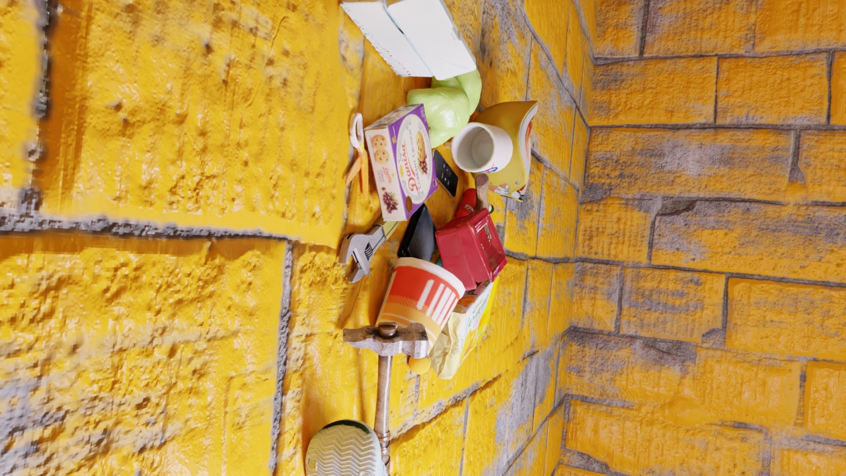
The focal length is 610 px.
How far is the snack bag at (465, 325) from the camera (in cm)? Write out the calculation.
Edges: (492, 282), (438, 378)
True size ≈ 22.4 cm
Size in the image = √((492 - 438)² + (378 - 282)²) = 110 px
Depth = focal length × true size / size in the image = 610 × 22.4 / 110 = 124.2 cm
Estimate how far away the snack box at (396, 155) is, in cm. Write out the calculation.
Edges: (390, 111), (412, 214)
True size ≈ 16.1 cm
Size in the image = √((412 - 390)² + (214 - 111)²) = 105 px
Depth = focal length × true size / size in the image = 610 × 16.1 / 105 = 93.5 cm
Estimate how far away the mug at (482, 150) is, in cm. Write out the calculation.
Edges: (450, 149), (513, 149)
True size ≈ 11.9 cm
Size in the image = 513 - 450 = 63 px
Depth = focal length × true size / size in the image = 610 × 11.9 / 63 = 115.2 cm
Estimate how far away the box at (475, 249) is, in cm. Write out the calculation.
Edges: (448, 222), (475, 289)
True size ≈ 13.7 cm
Size in the image = √((475 - 448)² + (289 - 222)²) = 72 px
Depth = focal length × true size / size in the image = 610 × 13.7 / 72 = 116.1 cm
